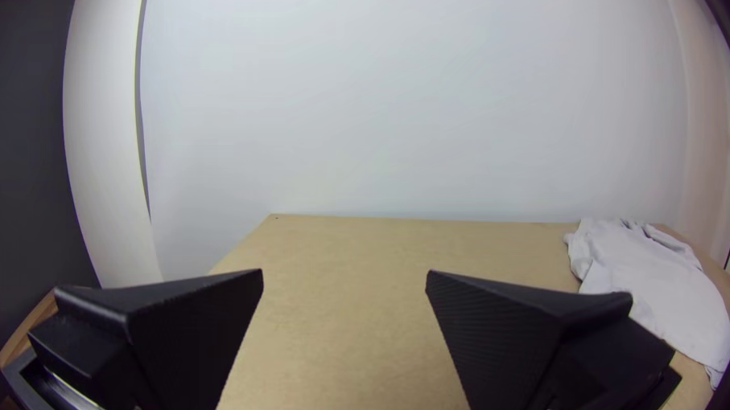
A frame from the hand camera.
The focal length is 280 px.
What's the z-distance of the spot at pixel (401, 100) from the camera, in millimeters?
approx. 518 mm
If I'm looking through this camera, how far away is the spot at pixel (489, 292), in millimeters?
approx. 68 mm
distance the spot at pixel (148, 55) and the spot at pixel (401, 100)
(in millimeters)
approx. 680 mm
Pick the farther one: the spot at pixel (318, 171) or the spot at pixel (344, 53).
the spot at pixel (318, 171)
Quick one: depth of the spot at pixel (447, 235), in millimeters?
approx. 498 mm
